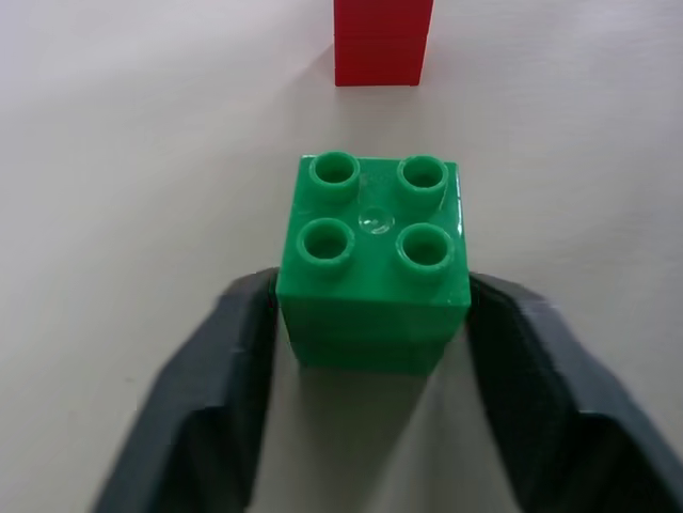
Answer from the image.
(1) The green cube @ <374, 258>: how wide? [centimeters] Reply in plain English.
Solution: 3.4 centimetres, roughly.
(2) If I'm looking through this camera, how far away is the red cube @ <383, 44>? [centimeters] Reply in plain English.
Solution: I'd say 14.1 centimetres.
(3) how far apart the red cube @ <383, 44> and the green cube @ <374, 258>
[centimeters] Reply in plain English.
Solution: approx 9.5 centimetres
